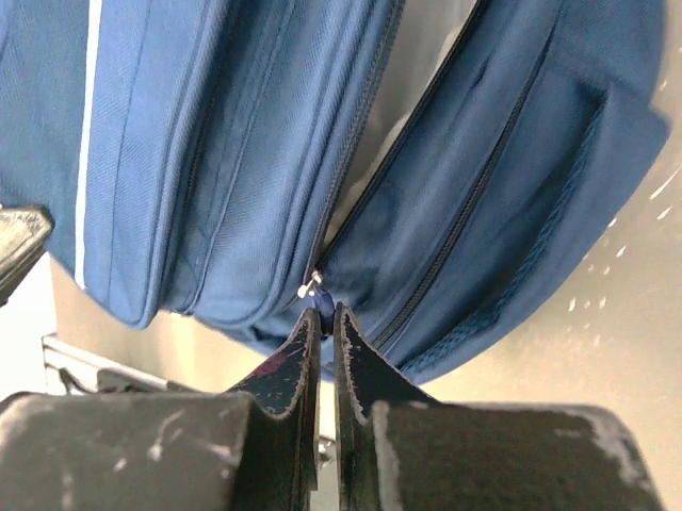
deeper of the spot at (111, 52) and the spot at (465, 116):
The spot at (465, 116).
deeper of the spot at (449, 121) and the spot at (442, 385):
The spot at (442, 385).
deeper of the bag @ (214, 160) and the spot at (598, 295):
The spot at (598, 295).
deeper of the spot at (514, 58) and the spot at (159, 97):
The spot at (514, 58).
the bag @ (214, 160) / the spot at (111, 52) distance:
5 cm.
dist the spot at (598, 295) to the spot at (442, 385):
10 cm.
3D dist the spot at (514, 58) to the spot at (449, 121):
3 cm.
